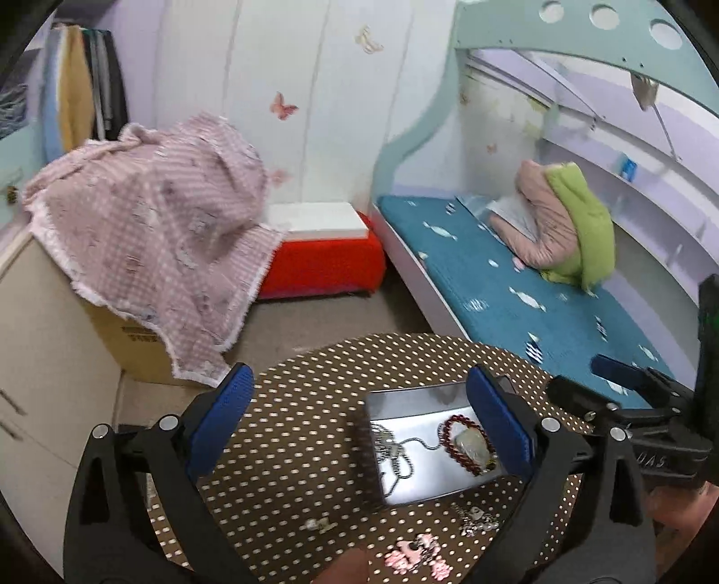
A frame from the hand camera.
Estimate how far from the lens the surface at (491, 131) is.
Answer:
132.1 cm
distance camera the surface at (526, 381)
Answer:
30.5 cm
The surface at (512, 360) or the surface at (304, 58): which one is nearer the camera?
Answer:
The surface at (512, 360)
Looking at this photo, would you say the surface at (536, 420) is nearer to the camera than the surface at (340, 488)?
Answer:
Yes
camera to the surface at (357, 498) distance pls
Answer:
18.7 cm
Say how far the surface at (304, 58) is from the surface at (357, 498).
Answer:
138.4 cm
